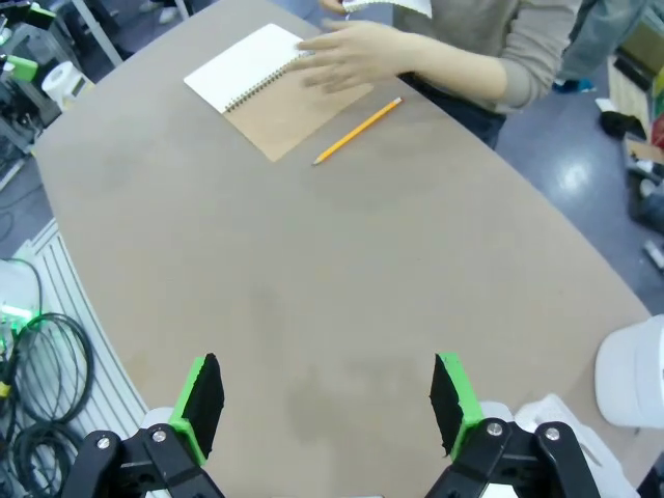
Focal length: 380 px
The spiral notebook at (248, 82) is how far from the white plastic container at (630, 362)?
684 mm
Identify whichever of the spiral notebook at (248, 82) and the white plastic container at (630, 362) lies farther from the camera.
the spiral notebook
